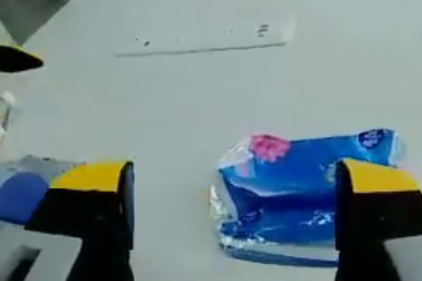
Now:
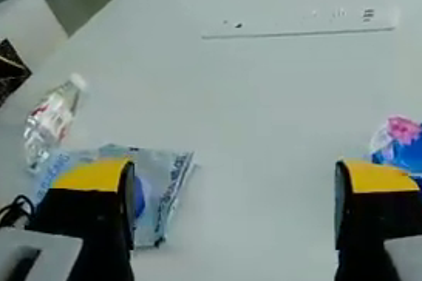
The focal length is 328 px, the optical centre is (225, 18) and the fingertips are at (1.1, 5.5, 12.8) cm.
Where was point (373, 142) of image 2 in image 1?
[224, 159]
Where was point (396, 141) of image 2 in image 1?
[258, 158]
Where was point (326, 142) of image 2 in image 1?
[203, 156]
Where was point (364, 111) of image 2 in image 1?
[243, 128]
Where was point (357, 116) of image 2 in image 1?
[236, 132]
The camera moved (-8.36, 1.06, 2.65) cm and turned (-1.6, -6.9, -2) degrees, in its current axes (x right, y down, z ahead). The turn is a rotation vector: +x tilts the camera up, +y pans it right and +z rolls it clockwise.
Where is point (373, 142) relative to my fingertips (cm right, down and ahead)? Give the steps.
Same point in image 1: (224, 159)
Lens distortion: too large to triangulate
Estimated depth: about 21.4 cm
Right of the camera: about 11.0 cm
Down from the camera: about 9.3 cm
Offset = (right, down, depth) - fingertips = (11.0, 9.3, 21.4) - (1.1, 5.5, 12.8) = (9.9, 3.8, 8.6) cm
Between the fingers? no
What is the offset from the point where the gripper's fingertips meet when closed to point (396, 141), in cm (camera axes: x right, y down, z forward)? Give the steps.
Same point in image 1: (258, 158)
Lens distortion: too large to triangulate
Estimated depth: about 22.5 cm
Right of the camera: about 13.8 cm
Down from the camera: about 10.0 cm
Offset = (right, down, depth) - fingertips = (13.8, 10.0, 22.5) - (1.1, 5.5, 12.8) = (12.7, 4.5, 9.7) cm
Between the fingers? no
